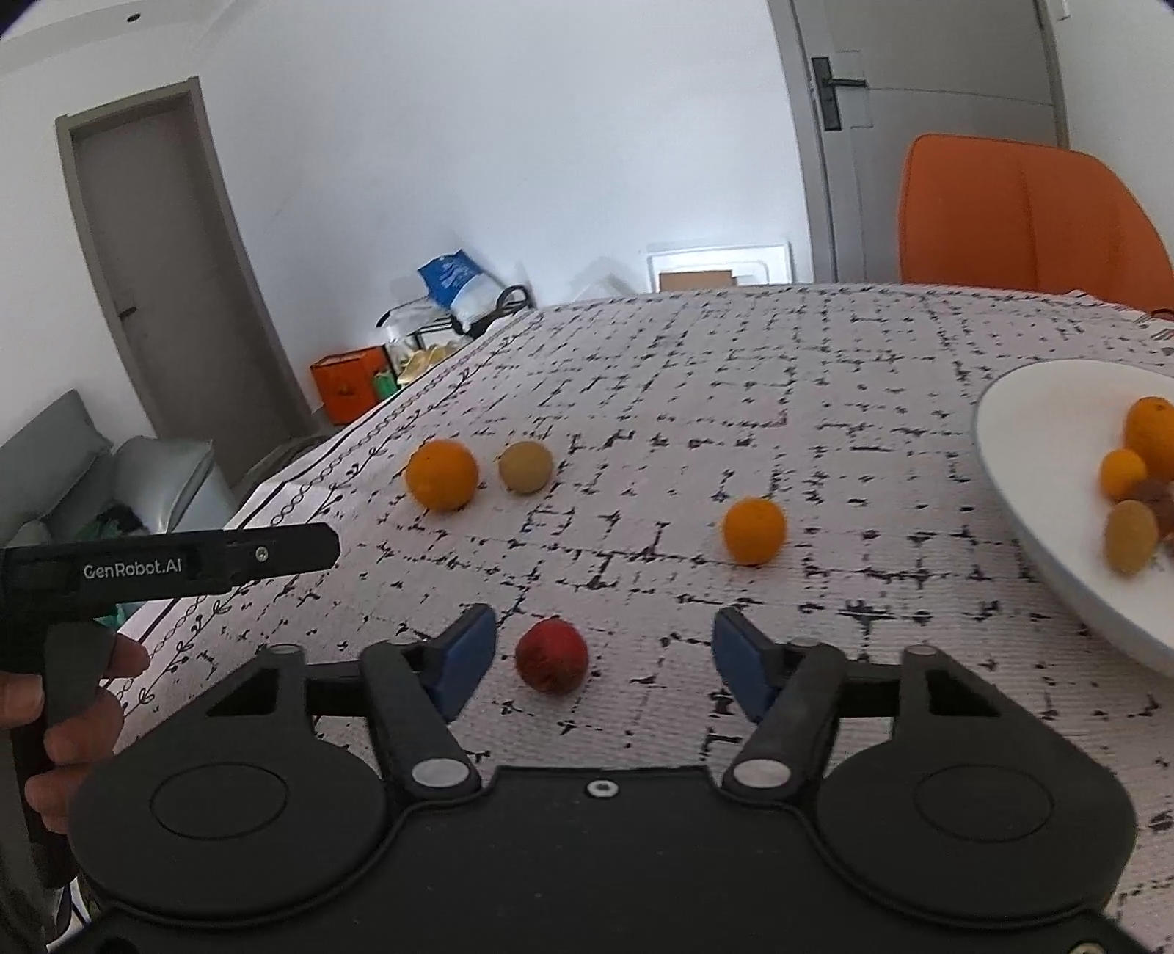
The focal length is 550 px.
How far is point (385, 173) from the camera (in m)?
1.79
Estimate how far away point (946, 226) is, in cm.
53.7
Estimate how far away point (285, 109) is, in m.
1.69
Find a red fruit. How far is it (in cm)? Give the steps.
Position in the image: (552, 657)
Edge pixels: (527, 632), (578, 684)
Span in pixels = sqrt((578 - 527)**2 + (684 - 632)**2) = 73 px
Actual span ~ 2.3 cm
Distance = focal length * actual span / span in pixels = 550 * 2.3 / 73 = 17.3 cm
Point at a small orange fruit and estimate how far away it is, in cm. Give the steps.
Position in the image: (442, 475)
Edge pixels: (417, 449), (469, 501)
Span in pixels = sqrt((469 - 417)**2 + (501 - 449)**2) = 74 px
Actual span ~ 3.9 cm
Distance = focal length * actual span / span in pixels = 550 * 3.9 / 74 = 29.0 cm
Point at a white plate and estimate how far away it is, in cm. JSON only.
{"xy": [1045, 422], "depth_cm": 19.1}
